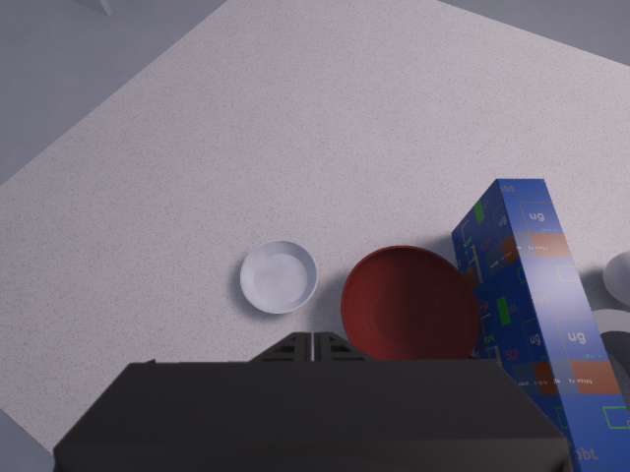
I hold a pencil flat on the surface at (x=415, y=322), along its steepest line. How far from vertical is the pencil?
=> 90 deg.
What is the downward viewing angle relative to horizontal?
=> 64 deg.
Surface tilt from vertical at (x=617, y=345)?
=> 0 deg.
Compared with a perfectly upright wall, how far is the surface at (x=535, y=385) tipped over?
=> 0 deg.
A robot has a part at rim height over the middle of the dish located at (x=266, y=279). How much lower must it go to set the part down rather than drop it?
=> 1.3cm.
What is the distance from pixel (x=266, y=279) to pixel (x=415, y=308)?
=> 15.5cm.
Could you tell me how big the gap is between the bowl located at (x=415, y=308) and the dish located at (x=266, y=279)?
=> 2.9cm.
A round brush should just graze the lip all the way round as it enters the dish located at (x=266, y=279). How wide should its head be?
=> 7.5cm.
